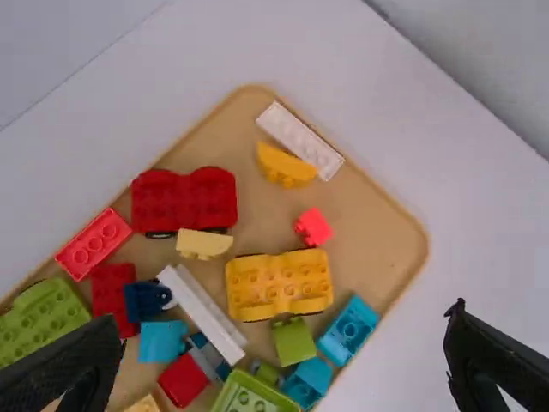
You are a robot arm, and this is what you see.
How far is the small red block at column 315, row 227 from the end effector fingertips in inches? Reply in plain English.
approx 8.7in
How far is the white long block at column 300, row 140 from me, looking through this camera in inches? Reply in plain English.
13.7in, roughly.
Relative to where the hand is now, is the white long block at column 300, row 140 left or right? Reply in plain English.
For the white long block at column 300, row 140, it's right.
